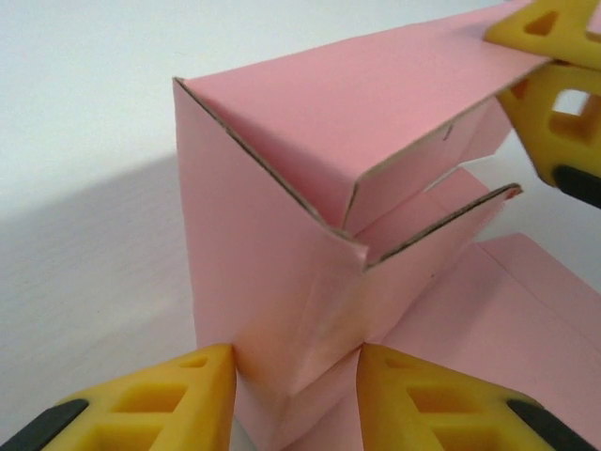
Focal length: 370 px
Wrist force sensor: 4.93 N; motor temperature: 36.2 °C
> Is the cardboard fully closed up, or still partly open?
It is still partly open, with gaps between its panels.
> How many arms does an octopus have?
An octopus has eight arms.
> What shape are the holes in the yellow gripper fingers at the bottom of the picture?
They are angular, roughly triangular or four-sided openings.
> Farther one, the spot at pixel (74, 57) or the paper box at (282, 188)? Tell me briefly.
The spot at pixel (74, 57) sits farther back.
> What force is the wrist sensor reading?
4.93 N
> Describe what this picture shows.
Yellow gripper fingers are around a partly folded pink cardboard box on a white surface, with another yellow gripper holding one of its flaps at the upper right.
